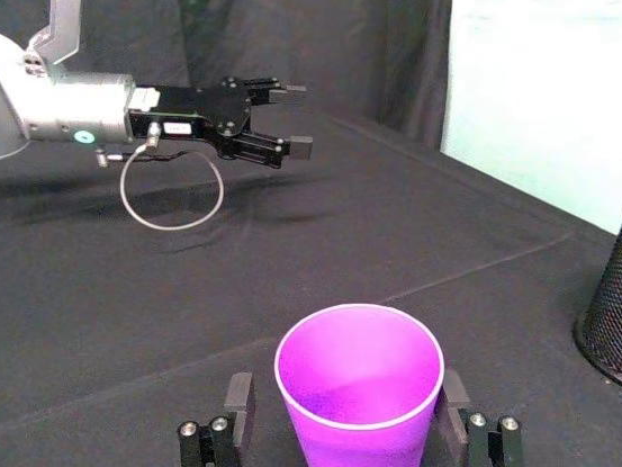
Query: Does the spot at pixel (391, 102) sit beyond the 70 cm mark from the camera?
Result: Yes.
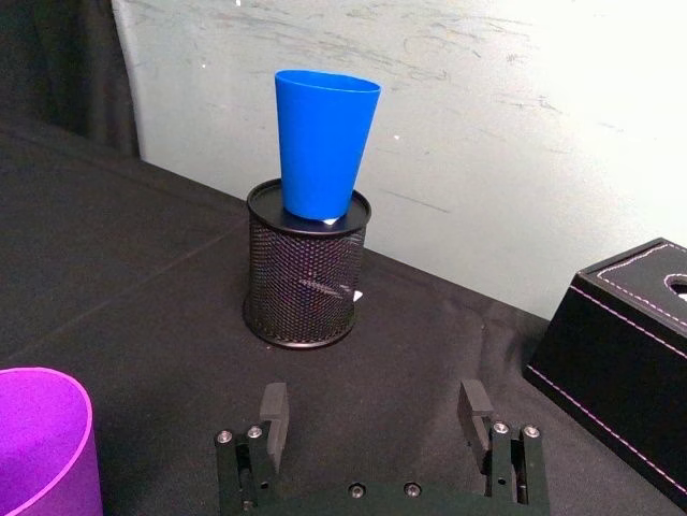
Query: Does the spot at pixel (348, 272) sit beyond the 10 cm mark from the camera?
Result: Yes.
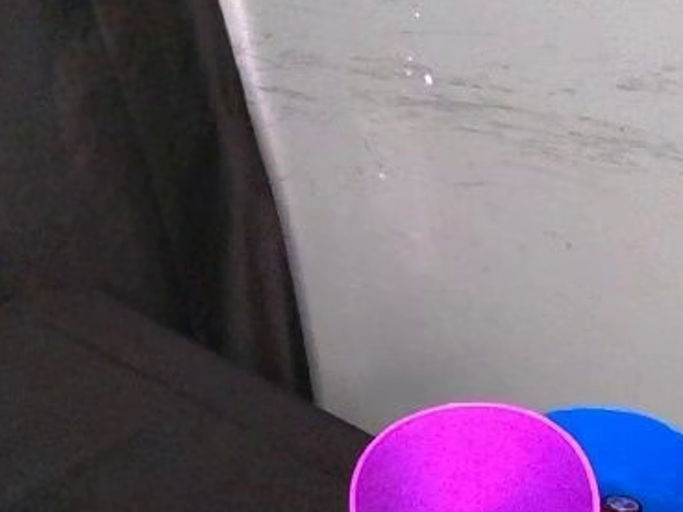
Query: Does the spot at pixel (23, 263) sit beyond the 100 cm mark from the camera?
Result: No.
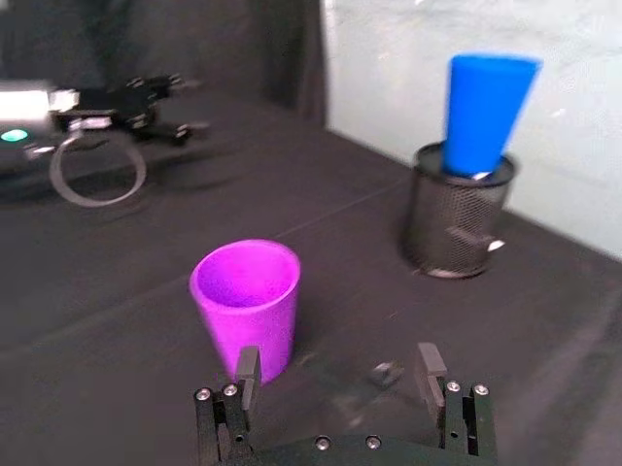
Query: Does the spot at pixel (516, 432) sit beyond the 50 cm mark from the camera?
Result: No.
